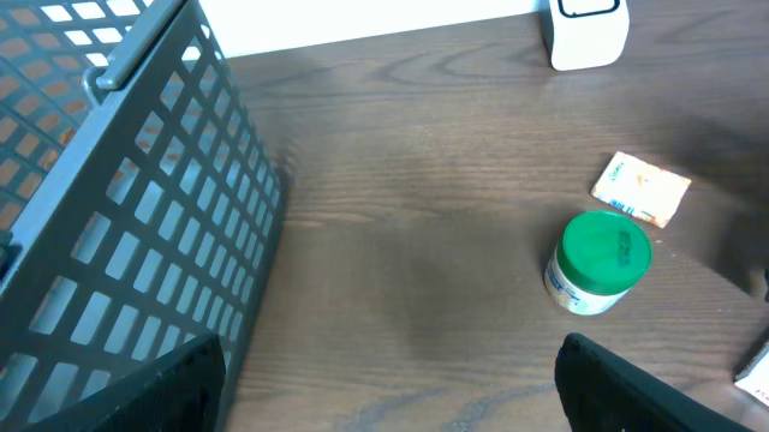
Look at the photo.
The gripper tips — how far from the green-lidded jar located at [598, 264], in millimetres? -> 265 mm in a straight line.
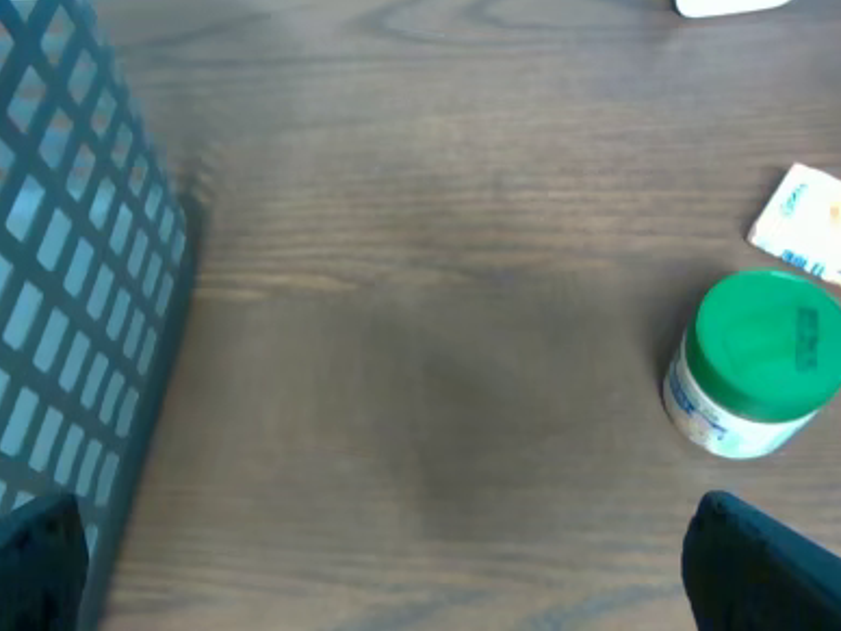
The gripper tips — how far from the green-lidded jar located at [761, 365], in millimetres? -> 266 mm in a straight line.
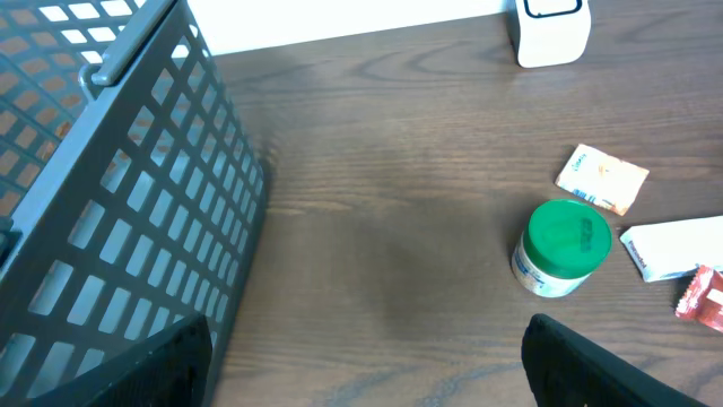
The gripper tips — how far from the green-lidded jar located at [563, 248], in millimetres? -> 267 mm in a straight line.
